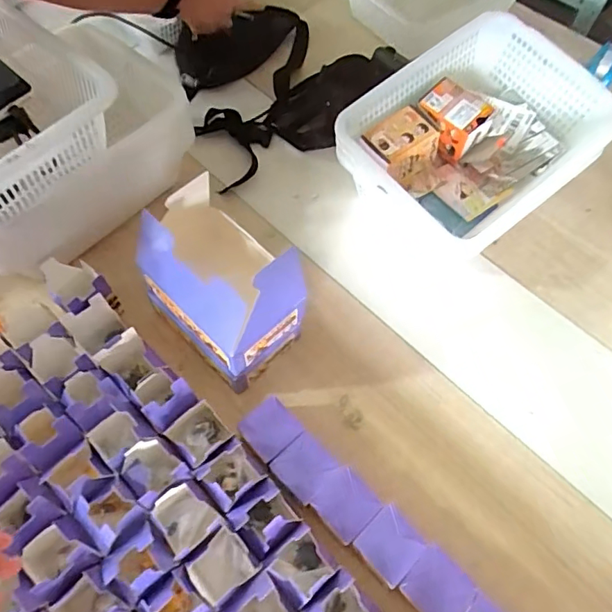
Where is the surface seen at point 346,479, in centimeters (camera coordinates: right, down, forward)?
(4.5, 19.5, 58.8)

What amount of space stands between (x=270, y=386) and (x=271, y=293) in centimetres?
17.7

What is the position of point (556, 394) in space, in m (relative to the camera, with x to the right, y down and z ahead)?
(0.336, 0.118, 0.697)

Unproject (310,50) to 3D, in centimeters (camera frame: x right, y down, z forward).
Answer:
(0.9, -52.4, 102.4)

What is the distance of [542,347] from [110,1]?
2.450 ft

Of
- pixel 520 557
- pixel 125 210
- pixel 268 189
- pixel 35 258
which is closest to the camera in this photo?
pixel 520 557

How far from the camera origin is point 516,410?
715mm

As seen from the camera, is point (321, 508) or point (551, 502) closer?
point (321, 508)

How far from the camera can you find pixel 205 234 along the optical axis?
0.62m

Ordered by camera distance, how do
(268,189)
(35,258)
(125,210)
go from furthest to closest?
(268,189) > (125,210) > (35,258)

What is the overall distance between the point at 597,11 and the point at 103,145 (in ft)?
4.92

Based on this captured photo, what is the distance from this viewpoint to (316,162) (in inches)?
34.45

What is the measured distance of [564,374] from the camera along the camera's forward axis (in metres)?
0.70

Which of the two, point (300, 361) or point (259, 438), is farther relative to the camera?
point (300, 361)

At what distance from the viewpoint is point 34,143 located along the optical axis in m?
0.51

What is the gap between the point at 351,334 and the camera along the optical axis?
0.73 m

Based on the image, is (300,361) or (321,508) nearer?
(321,508)

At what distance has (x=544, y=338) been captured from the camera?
71.8 cm

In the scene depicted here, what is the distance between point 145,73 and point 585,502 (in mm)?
854

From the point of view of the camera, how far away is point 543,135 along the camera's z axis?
78.3 cm

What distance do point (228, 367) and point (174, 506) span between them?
16.5cm

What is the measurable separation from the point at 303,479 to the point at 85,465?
25.0 cm

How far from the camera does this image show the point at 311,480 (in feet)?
1.92
